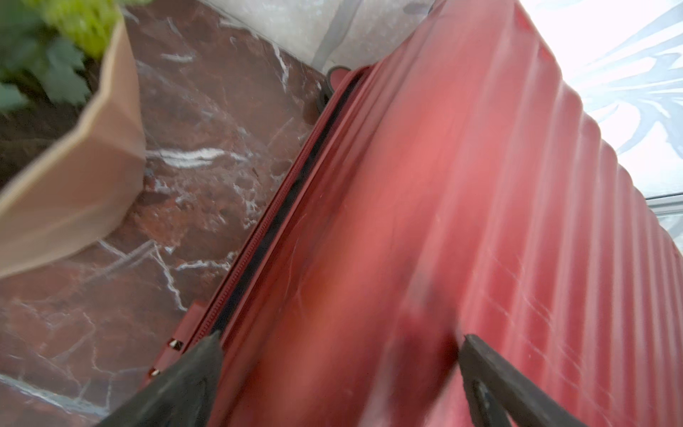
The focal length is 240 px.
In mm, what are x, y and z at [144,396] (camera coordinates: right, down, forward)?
(-55, 48, 67)

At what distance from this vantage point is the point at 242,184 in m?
0.284

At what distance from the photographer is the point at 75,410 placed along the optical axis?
19.3 cm

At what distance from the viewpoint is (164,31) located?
0.887ft

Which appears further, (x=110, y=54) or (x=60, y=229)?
(x=60, y=229)

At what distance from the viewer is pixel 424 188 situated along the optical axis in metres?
0.107

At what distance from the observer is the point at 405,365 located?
9.2cm

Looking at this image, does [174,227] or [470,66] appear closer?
[470,66]

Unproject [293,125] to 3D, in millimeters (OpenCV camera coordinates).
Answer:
(-64, -111, 329)

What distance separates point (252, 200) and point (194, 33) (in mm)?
199

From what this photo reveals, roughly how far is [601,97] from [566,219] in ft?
1.182

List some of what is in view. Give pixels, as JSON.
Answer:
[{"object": "zippers", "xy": [254, 240]}]

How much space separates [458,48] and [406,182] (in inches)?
3.41

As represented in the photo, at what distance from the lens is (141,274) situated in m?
0.227

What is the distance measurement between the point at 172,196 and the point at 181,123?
77 mm

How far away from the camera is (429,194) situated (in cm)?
10.7

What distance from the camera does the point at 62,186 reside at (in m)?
0.091

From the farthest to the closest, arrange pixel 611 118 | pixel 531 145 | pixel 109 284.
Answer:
pixel 611 118
pixel 109 284
pixel 531 145
